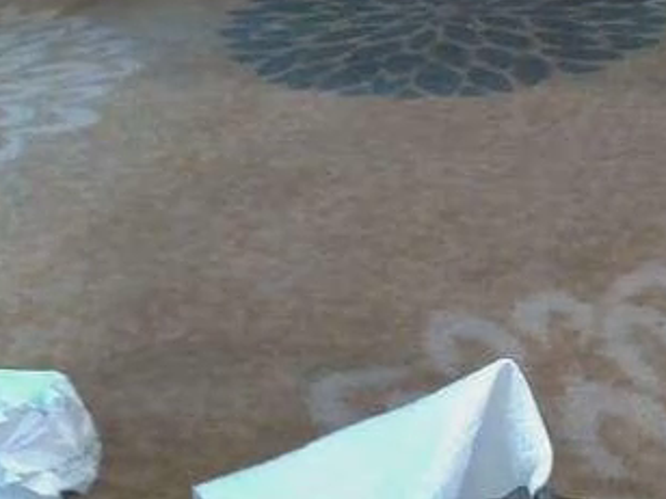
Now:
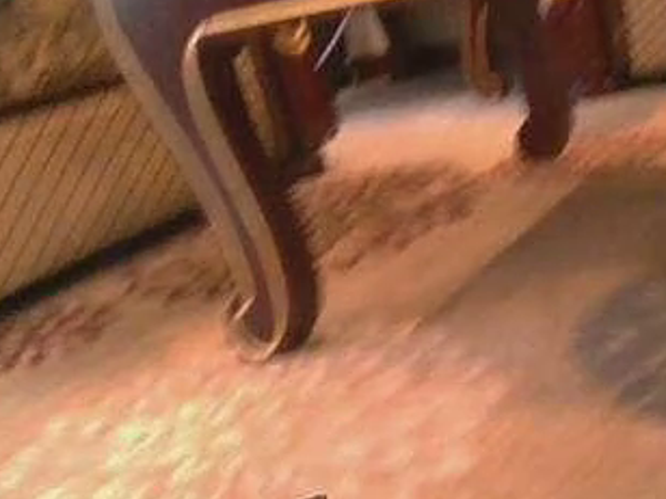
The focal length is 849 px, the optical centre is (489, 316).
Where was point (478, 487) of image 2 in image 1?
[96, 138]
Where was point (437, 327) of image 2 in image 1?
[82, 14]
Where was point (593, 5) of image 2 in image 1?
out of view
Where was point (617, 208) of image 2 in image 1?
out of view
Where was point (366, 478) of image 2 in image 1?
out of view
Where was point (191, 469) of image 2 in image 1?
out of view
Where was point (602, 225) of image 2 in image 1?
out of view
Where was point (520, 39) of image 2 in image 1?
out of view
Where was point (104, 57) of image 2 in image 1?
out of view
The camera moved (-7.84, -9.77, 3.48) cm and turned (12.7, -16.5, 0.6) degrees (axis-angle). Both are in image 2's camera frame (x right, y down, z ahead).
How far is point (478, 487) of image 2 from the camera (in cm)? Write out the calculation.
Match in image 1: (96, 138)
Lens distortion: small
Without the rotation = (96, 138) rotated by (-12.7, 16.5, -0.6) degrees = (369, 339)
Shift in y = 339 − 487 = -148 px
Pixels from centre = 339 − 316 = 23 px
Depth = (focal length × move down − pixels from centre × move ahead) ÷ shift = (849 × (-9.77) − 23 × 3.48) ÷ (-148) = (-8294.73 − 80.04) ÷ (-148) = -8374.77 ÷ (-148) = 56.6 cm
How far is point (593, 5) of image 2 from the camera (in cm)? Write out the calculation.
Match in image 1: out of view, so can't triangulate
Depth ≈ 174.9 cm
